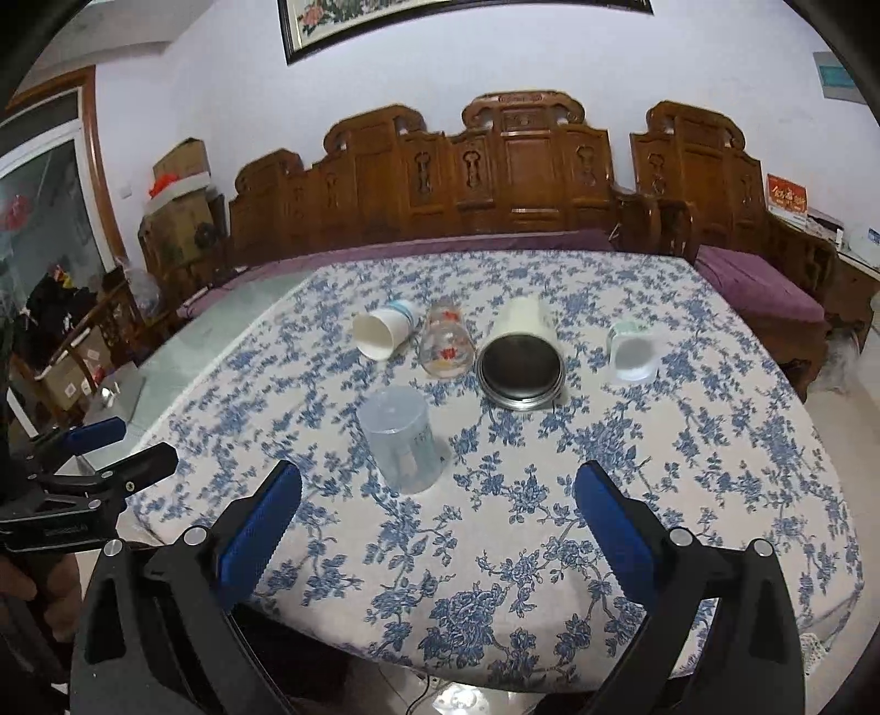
Distance of the cream steel-lined tumbler from the lens? Tell me briefly.
356 mm, roughly.
Distance of the small pale green cup at (x=633, y=352) from the lens? Tell me briefly.
336 mm, roughly.
Distance of the translucent plastic cup at (x=402, y=438) from the lens? Tell me briefly.
252 mm, roughly.
Distance of the carved wooden bench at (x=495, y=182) from the lens? Tell me briefly.
1265 mm, roughly.
Distance of the white paper cup at (x=383, y=331) from the lens? Tell me briefly.
453 mm, roughly.
Distance of the tablecloth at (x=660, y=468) from the lens? Tell me briefly.
257 mm, roughly.
I'm curious how long the translucent plastic cup at (x=402, y=438) is. Tell me briefly.
96 mm end to end.
